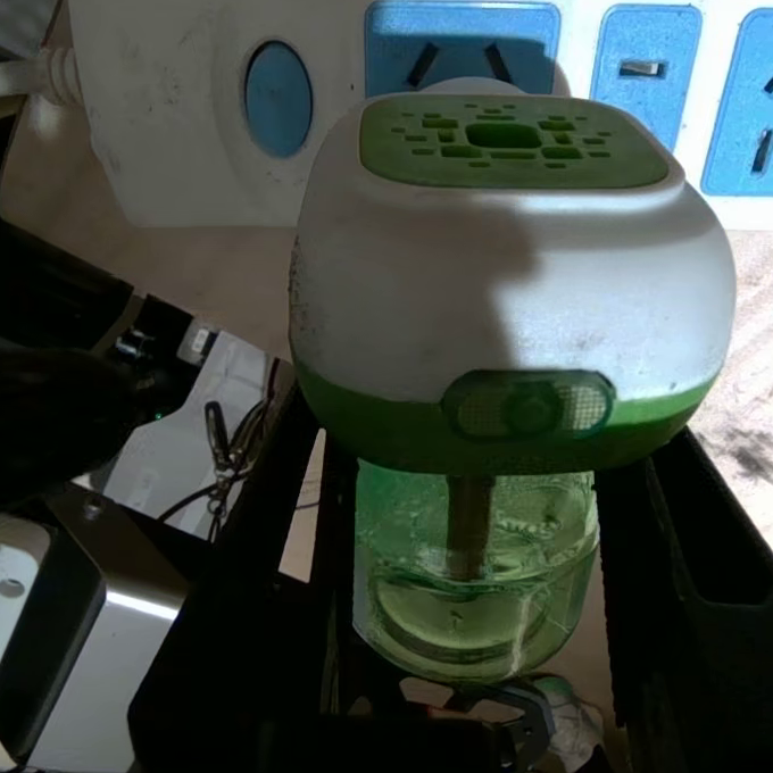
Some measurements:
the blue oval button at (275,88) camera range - 6 in.
